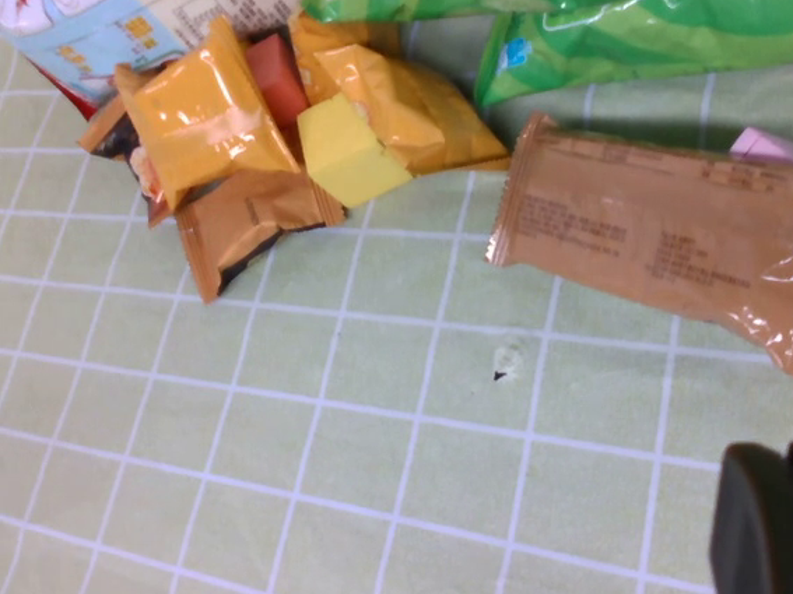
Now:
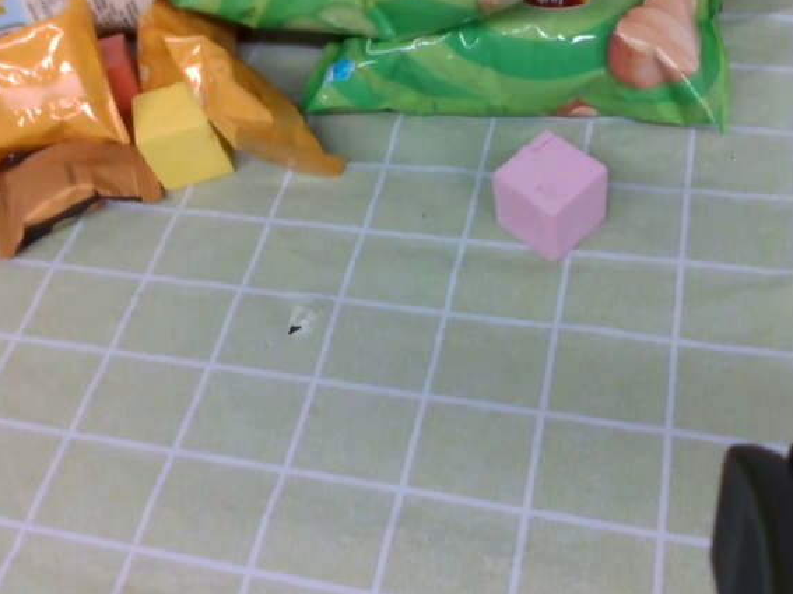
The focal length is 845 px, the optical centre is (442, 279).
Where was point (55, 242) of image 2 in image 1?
[251, 278]
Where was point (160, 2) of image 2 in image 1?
[303, 16]
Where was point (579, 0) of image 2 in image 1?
out of view
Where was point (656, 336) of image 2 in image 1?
out of view
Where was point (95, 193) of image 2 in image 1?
[280, 229]
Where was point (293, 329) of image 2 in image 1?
[498, 375]
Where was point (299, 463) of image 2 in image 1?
[524, 537]
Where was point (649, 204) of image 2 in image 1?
out of view
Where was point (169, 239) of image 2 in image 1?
[359, 267]
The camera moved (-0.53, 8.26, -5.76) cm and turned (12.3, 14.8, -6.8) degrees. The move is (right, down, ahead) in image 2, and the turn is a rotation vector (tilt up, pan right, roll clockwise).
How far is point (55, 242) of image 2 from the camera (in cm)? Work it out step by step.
Match in image 1: (251, 278)
Lens distortion: small
With the camera's turn undone = (251, 278) rotated by (-12.3, -14.8, 6.8) degrees = (-16, 432)
Disparity in y = 432 − 242 = 190 px
Pixels from centre = 432 − 279 = 153 px
Depth = (focal length × move down − pixels from centre × move ahead) / disparity = (845 × 8.26 − 153 × (-5.76)) / 190 = (6979.7 − (-881.28)) / 190 = 7860.98 / 190 = 41.4 cm
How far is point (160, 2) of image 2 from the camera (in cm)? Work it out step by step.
Match in image 1: (303, 16)
Lens distortion: small
With the camera's turn undone = (303, 16) rotated by (-12.3, -14.8, 6.8) degrees = (99, 166)
Disparity in y = 166 − 2 = 164 px
Pixels from centre = 166 − 279 = -113 px
Depth = (focal length × move down − pixels from centre × move ahead) / disparity = (845 × 8.26 − (-113) × (-5.76)) / 164 = (6979.7 − 650.88) / 164 = 6328.82 / 164 = 38.6 cm
